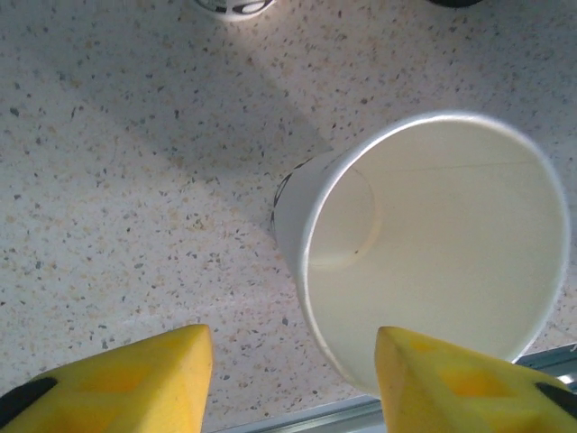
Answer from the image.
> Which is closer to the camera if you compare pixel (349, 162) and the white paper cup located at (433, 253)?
The nearer one is pixel (349, 162).
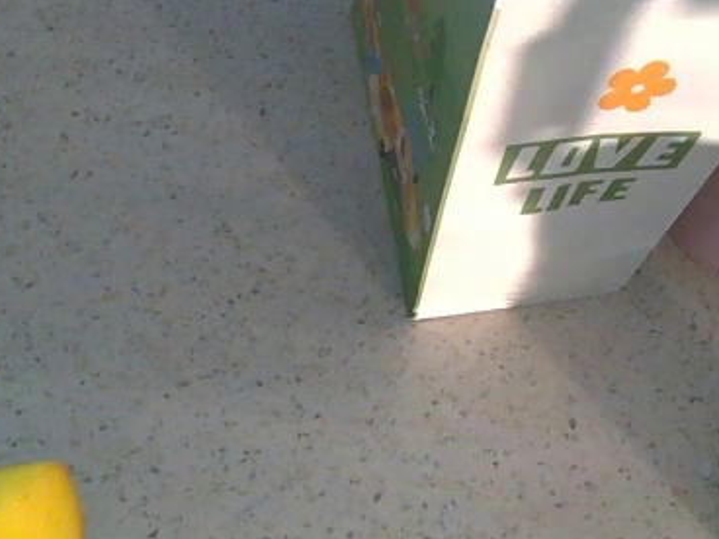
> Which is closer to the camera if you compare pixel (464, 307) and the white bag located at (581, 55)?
The nearer one is the white bag located at (581, 55).
